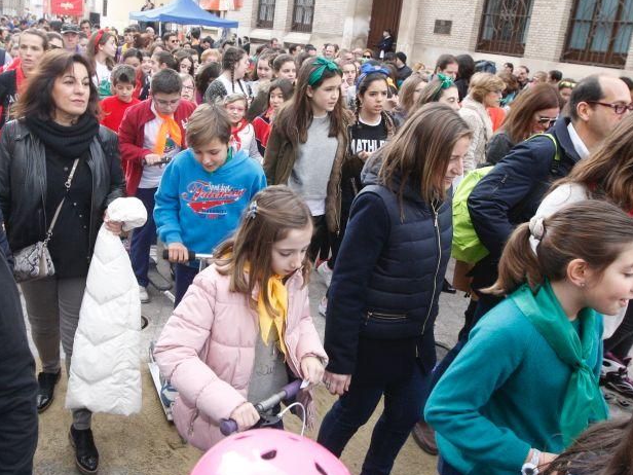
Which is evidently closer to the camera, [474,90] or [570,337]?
[570,337]

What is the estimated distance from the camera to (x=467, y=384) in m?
1.95

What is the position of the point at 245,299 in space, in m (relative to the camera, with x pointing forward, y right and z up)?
(2.27, -0.29, -0.25)

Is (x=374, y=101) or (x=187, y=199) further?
(x=374, y=101)

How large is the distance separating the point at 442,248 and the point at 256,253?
3.27 ft

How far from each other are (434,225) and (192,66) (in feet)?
25.5

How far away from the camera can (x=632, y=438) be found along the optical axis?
4.48ft

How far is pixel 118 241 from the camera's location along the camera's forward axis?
2847 mm

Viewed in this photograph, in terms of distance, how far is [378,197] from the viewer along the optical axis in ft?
8.23

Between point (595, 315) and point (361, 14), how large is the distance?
1992cm

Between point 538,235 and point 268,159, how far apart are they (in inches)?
104

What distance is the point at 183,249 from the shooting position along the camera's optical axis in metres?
3.27

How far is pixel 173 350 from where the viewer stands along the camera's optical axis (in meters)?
2.14

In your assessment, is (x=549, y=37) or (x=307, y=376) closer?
(x=307, y=376)

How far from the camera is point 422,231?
262cm

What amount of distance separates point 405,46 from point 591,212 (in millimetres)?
17681

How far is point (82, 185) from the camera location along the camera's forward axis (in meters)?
3.02

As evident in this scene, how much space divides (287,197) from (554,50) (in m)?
14.7

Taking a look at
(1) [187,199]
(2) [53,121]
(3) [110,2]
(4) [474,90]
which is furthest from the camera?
(3) [110,2]

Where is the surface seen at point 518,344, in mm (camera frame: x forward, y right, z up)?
(1909, 662, -351)

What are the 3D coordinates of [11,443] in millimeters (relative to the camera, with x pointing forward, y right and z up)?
(1493, -828, -559)

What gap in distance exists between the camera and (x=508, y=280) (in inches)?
87.9

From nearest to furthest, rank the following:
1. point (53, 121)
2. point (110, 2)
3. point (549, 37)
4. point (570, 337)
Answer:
point (570, 337)
point (53, 121)
point (549, 37)
point (110, 2)
